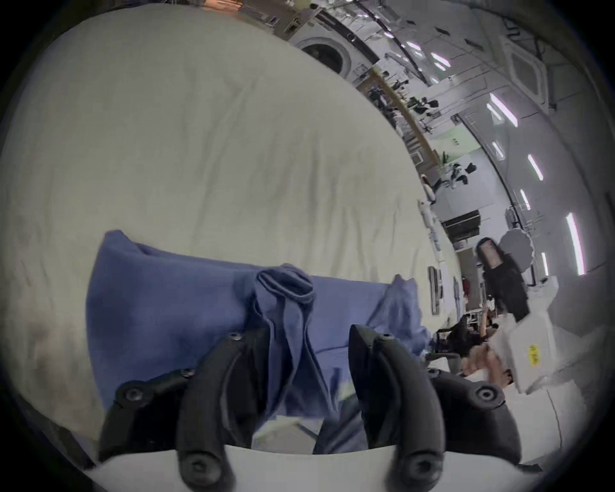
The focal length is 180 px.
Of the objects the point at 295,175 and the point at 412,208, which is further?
the point at 412,208

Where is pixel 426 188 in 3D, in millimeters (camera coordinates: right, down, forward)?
(2551, -1242, 3273)

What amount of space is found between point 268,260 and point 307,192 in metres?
0.106

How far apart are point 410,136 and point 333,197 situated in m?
5.028

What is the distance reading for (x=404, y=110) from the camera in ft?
3.996

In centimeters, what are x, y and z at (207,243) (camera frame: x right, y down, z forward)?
(-8.2, -0.2, 13.4)

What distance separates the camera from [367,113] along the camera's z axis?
0.611m

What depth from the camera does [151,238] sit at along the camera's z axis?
0.104m

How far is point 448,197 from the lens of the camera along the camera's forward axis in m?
3.797

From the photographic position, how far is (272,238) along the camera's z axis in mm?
178

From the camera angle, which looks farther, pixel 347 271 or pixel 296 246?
pixel 347 271

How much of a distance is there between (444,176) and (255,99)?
4.428m

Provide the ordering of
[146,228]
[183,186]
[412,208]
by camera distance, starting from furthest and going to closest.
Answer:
[412,208], [183,186], [146,228]

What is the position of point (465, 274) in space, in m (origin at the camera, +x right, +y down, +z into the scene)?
(2.894, 0.523, 2.507)

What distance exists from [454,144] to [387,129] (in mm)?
4914

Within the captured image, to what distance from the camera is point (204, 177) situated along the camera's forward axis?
0.142 meters

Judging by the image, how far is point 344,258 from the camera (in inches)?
9.55

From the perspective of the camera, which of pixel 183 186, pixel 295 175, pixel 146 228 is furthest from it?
pixel 295 175

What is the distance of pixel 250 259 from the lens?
0.515 ft

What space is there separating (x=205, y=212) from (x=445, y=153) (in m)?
4.490

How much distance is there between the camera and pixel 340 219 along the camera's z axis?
10.13 inches

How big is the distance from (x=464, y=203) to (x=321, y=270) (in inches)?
208.85
